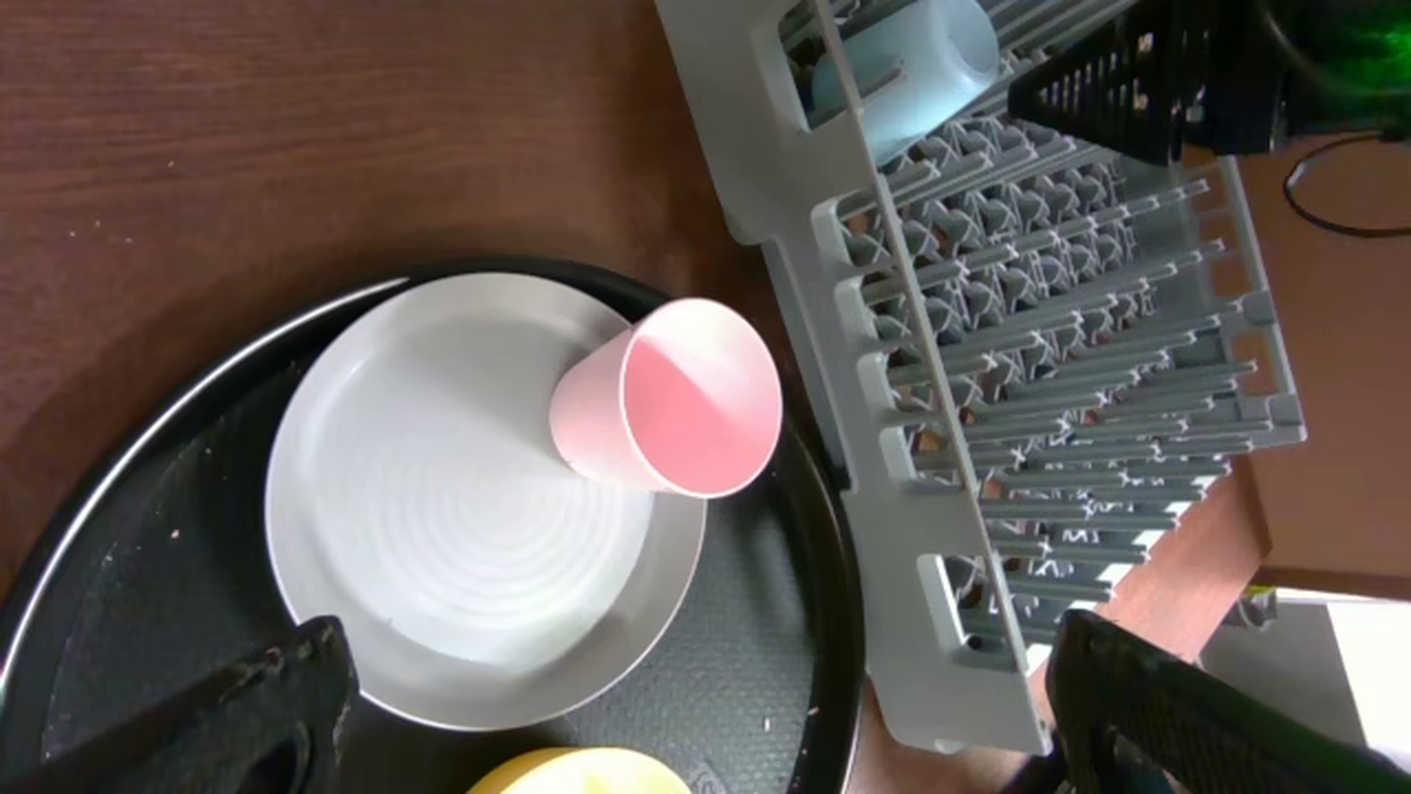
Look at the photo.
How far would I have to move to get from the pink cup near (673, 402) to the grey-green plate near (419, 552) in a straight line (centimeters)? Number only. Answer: 12.3
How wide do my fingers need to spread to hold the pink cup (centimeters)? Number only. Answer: 9.8
